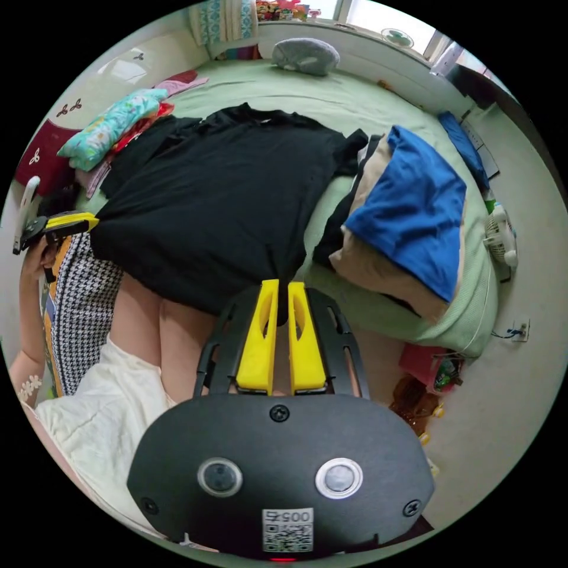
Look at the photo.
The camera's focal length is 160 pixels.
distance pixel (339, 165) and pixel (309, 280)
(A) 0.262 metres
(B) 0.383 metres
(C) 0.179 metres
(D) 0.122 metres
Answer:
(A)
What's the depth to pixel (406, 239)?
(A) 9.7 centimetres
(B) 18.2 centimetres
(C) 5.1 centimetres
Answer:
(B)
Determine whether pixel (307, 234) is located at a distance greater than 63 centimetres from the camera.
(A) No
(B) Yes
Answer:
(A)
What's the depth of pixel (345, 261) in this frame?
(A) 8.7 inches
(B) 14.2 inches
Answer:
(A)
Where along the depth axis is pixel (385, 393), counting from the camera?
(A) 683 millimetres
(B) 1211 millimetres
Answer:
(A)
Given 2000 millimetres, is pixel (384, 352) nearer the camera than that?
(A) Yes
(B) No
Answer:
(A)
